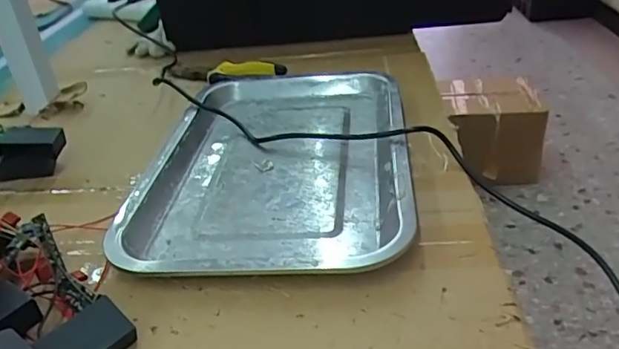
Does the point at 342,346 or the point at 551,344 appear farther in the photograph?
the point at 551,344

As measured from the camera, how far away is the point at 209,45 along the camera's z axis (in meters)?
0.750

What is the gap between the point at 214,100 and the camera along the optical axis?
56.2 centimetres

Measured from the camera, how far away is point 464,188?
399mm

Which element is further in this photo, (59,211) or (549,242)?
(549,242)

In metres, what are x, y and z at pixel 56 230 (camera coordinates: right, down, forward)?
(-0.191, 0.042, 0.394)

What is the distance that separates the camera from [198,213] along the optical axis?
15.79 inches

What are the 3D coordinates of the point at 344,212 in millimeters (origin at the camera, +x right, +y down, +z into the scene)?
(26, 28, 386)

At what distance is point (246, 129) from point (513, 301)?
300 millimetres

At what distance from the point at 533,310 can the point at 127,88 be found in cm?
113.0

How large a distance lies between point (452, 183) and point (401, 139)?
0.182 feet

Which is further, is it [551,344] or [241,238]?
[551,344]

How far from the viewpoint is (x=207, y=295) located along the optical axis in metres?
0.329

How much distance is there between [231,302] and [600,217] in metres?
1.647

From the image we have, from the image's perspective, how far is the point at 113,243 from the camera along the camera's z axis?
35.3 centimetres

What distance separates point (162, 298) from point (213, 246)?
53 mm

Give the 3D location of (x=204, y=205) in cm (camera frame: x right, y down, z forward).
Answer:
(-8.2, 2.4, 40.9)

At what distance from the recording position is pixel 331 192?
1.324 feet

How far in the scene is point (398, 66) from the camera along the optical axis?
2.077 ft

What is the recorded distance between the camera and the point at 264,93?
573mm

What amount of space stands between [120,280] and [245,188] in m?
0.120

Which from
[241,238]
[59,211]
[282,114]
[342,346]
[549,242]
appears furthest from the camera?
[549,242]

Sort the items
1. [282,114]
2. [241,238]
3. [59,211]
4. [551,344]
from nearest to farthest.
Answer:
[241,238] → [59,211] → [282,114] → [551,344]
